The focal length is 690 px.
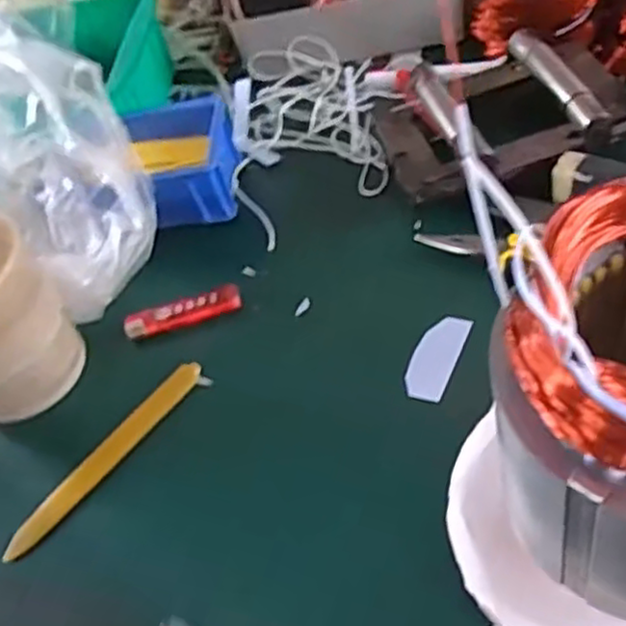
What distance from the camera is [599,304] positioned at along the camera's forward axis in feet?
0.989

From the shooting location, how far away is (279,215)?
2.028ft

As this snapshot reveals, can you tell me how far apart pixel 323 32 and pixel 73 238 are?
1.049ft

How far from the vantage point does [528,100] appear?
0.609 m

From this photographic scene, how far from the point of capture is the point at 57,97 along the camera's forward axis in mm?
553

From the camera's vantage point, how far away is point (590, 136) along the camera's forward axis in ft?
1.726

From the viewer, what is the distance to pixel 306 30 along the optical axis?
2.403 ft

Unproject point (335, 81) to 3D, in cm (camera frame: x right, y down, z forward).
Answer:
(3.0, -21.4, 71.6)

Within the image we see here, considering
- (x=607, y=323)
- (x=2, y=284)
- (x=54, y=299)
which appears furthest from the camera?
(x=54, y=299)

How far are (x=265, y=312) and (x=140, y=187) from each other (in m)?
0.130

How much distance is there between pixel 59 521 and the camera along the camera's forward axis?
463 millimetres

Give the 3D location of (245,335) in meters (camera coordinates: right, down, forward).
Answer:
(-0.046, 0.021, 0.538)

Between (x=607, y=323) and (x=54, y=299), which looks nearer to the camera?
(x=607, y=323)

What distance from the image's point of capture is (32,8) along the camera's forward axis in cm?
77.6

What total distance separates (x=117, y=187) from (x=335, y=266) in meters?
0.163

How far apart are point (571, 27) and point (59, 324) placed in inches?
20.32

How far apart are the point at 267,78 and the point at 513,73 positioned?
25.1 centimetres

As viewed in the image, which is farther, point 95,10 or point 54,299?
point 95,10

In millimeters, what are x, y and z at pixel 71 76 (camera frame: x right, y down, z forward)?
(-163, -160, 573)

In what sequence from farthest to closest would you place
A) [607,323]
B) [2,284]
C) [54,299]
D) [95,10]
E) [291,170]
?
1. [95,10]
2. [291,170]
3. [54,299]
4. [2,284]
5. [607,323]

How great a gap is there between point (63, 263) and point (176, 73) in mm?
335

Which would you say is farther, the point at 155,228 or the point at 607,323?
the point at 155,228

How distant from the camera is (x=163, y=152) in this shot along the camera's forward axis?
0.630m
